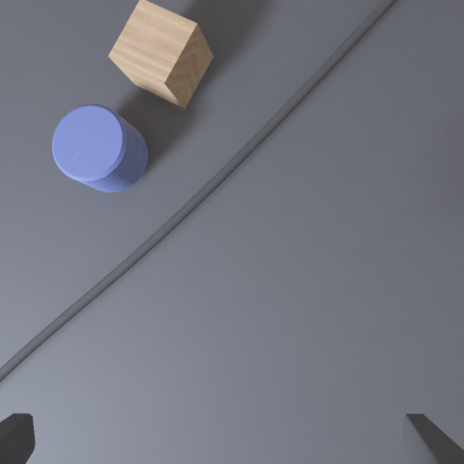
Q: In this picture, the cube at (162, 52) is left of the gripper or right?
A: For the cube at (162, 52), it's left.
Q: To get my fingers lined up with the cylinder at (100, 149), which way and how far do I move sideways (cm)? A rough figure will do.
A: Looks like 6 cm to the left.
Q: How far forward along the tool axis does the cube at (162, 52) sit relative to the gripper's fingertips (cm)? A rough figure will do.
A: Estimated 10 cm.
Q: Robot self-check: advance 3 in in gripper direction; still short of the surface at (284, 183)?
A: Yes
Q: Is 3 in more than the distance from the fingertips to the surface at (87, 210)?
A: No
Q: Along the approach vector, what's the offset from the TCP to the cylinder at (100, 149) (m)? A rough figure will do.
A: Something like 0.10 m.
